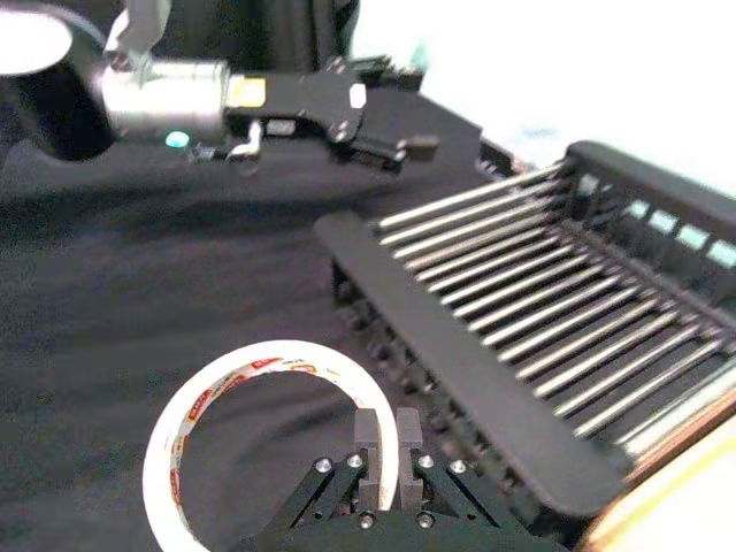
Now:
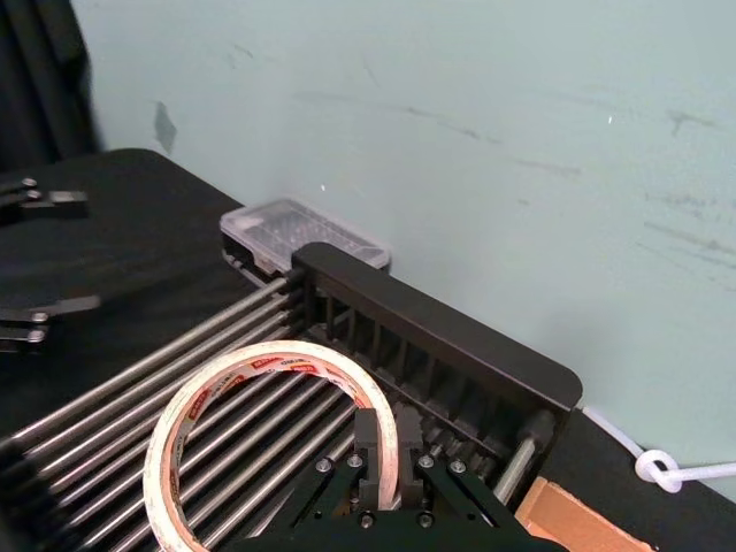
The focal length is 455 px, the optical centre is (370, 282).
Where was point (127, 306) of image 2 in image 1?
[399, 189]
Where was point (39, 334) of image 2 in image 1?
[402, 156]
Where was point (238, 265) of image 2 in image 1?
[491, 170]
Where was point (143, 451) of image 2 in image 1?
[431, 277]
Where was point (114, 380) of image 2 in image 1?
[437, 206]
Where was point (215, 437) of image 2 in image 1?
[488, 279]
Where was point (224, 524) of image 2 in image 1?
[502, 333]
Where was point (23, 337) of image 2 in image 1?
[393, 156]
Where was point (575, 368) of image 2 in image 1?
out of view
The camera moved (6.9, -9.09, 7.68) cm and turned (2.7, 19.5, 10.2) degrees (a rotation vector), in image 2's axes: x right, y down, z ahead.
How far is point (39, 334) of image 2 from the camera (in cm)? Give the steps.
Match in image 1: (402, 156)
Lens distortion: small
With the camera's turn undone = (402, 156) rotated by (-2.7, -19.5, -10.2) degrees = (223, 184)
Shift in x = 223 - 39 = 184 px
Pixels from centre = 223 - 370 = -147 px
Depth = (focal length × move right - pixels from centre × move ahead) / shift = (455 × 6.9 - (-147) × 7.68) / 184 = (3139.5 - (-1128.96)) / 184 = 4268.46 / 184 = 23.2 cm
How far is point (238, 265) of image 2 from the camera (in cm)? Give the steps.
Match in image 1: (491, 170)
Lens distortion: small
With the camera's turn undone = (491, 170) rotated by (-2.7, -19.5, -10.2) degrees = (315, 190)
Shift in x = 315 - 238 = 77 px
Pixels from centre = 315 - 370 = -55 px
Depth = (focal length × move right - pixels from centre × move ahead) / shift = (455 × 6.9 - (-55) × 7.68) / 77 = (3139.5 - (-422.4)) / 77 = 3561.9 / 77 = 46.3 cm
